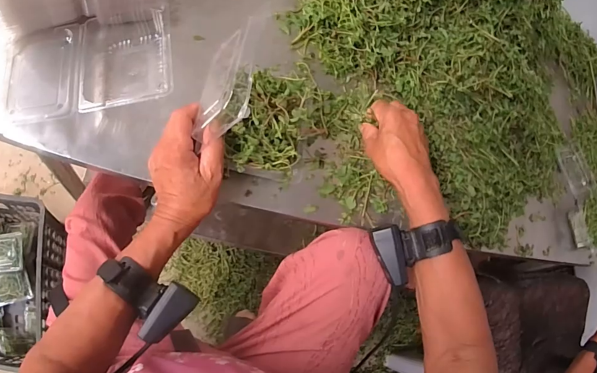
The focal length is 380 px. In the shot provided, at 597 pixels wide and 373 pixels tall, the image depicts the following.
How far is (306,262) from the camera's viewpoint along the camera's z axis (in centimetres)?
46.5

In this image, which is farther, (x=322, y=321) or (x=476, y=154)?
(x=476, y=154)

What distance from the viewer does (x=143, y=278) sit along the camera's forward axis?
337 millimetres

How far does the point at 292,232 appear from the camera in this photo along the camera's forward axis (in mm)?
1169

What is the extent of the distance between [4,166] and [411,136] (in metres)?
1.273

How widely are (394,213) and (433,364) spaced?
0.201 metres

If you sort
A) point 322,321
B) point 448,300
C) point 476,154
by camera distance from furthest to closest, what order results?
point 476,154
point 322,321
point 448,300

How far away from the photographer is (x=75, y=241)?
513 millimetres

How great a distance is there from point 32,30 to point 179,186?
29.5cm

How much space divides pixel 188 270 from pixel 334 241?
0.799 meters

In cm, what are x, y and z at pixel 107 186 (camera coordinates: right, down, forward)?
(-34.8, 0.6, 63.7)

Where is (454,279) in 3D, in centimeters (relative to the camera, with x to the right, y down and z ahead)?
(16.7, 10.2, 37.5)

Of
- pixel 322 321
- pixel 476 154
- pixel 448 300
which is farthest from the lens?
pixel 476 154

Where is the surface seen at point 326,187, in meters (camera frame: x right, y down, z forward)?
(0.033, 0.002, 0.462)

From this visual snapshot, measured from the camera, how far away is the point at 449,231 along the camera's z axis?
0.378 meters

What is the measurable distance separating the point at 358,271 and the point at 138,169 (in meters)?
0.275

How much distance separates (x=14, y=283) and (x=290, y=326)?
34.61 inches

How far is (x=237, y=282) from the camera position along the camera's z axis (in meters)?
1.139

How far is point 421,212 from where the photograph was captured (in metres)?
0.395

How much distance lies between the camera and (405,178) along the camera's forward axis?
40.3 cm

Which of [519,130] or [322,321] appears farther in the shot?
[519,130]

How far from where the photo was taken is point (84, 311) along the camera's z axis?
300mm
